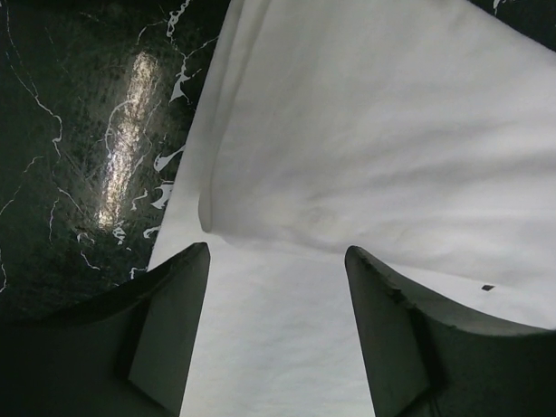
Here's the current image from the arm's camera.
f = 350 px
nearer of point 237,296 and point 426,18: Point 426,18.
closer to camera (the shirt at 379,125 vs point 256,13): Point 256,13.
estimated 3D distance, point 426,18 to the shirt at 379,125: 5.1 cm.
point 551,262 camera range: 23.1 cm.
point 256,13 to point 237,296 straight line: 14.8 cm.
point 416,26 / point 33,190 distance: 19.5 cm.
